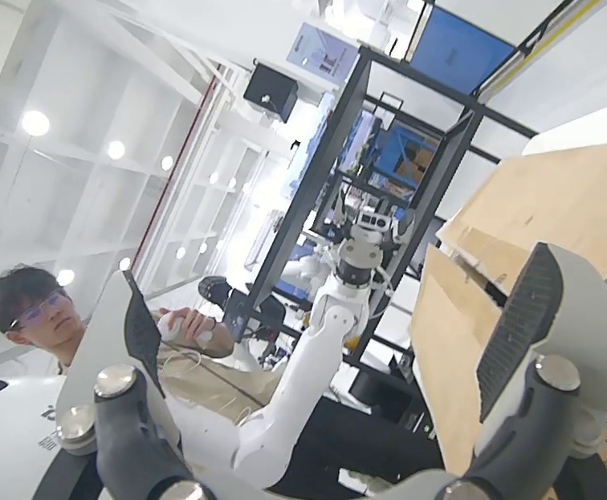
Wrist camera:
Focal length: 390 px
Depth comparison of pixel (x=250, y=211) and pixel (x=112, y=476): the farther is pixel (x=250, y=211).
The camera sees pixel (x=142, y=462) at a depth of 2.8 inches.
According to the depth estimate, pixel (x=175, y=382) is 41.5 inches from the camera.
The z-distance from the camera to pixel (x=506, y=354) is 3.3 inches.
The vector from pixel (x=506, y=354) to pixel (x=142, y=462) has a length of 2.9 inches.
